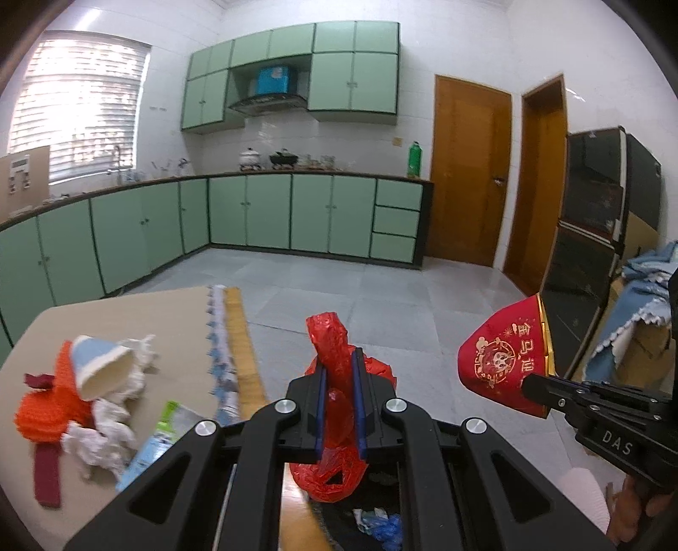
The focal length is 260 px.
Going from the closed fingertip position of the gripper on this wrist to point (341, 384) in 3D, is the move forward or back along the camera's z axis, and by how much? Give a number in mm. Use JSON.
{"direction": "back", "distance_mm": 22}

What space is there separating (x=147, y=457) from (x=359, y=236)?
2119 millimetres

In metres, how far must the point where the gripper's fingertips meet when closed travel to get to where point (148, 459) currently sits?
0.199

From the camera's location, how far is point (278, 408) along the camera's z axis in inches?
3.01

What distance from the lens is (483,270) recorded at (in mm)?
2343

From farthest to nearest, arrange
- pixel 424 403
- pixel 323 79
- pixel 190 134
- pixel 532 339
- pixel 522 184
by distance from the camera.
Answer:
pixel 190 134
pixel 522 184
pixel 323 79
pixel 424 403
pixel 532 339

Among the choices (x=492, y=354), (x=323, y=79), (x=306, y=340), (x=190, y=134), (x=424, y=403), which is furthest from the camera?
(x=190, y=134)

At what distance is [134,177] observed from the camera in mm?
1686

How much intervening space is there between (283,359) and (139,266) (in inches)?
57.77

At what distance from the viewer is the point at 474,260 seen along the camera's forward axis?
2.527m

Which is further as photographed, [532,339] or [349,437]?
[532,339]

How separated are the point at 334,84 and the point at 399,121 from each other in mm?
750

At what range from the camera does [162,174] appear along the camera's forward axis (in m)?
2.022

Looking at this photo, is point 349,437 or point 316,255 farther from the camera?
point 316,255

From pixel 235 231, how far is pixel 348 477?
8.355 ft

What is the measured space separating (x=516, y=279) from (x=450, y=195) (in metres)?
1.078

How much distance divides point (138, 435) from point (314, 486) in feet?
0.697

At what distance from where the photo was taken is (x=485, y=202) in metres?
2.272

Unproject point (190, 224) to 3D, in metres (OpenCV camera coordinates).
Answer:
(-1.391, -0.603, 2.100)

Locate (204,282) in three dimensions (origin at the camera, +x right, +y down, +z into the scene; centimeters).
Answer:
(-97.5, -4.8, 169.6)

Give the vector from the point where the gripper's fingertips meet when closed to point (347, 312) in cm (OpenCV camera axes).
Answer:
(4.5, 9.7, 132.8)

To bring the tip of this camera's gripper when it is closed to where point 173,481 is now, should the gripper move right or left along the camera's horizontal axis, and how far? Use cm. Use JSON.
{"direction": "left", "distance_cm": 4.6}

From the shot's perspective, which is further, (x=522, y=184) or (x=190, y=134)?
(x=190, y=134)

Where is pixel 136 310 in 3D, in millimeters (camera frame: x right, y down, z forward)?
(-387, 41, 384)

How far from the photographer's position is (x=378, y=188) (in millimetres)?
1960

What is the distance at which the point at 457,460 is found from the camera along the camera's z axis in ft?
0.202

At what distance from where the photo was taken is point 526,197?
1.997 m
